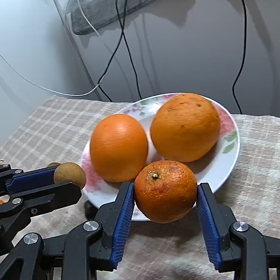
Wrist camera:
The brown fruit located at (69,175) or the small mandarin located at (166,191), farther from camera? brown fruit
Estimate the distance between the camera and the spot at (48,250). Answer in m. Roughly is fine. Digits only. 0.07
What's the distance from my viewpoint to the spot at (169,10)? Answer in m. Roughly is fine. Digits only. 0.33
